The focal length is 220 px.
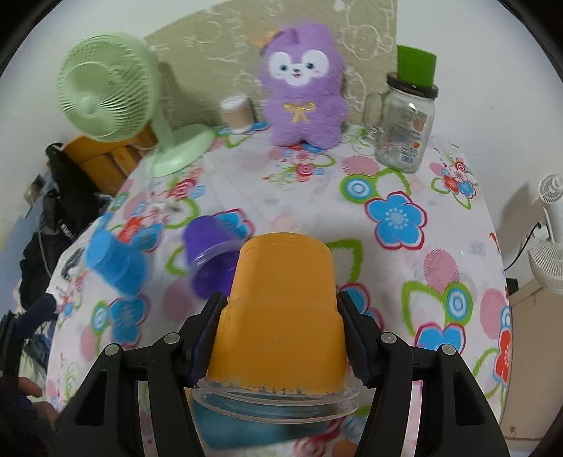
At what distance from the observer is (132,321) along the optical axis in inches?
8.64

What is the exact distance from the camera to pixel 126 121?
0.239 m

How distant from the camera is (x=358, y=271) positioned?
0.215 metres

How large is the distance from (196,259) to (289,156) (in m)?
0.239

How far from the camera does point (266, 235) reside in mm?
104

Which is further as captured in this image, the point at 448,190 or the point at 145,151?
the point at 145,151

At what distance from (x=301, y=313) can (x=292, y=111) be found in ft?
0.998

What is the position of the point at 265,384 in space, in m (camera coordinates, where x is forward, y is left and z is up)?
(0.062, 0.005, -0.049)

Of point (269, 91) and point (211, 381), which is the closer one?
point (211, 381)

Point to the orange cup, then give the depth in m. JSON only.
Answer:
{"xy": [281, 309], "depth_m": 0.079}

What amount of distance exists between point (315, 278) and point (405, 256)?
0.173m

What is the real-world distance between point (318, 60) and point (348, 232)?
25.6 cm

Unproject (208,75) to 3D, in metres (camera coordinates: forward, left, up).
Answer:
(0.335, 0.148, 0.343)

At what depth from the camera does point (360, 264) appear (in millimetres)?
219

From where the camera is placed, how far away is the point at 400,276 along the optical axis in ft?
0.666

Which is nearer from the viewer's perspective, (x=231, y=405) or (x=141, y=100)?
(x=231, y=405)

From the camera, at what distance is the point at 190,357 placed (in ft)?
0.218

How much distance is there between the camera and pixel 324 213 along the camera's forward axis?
0.857 feet
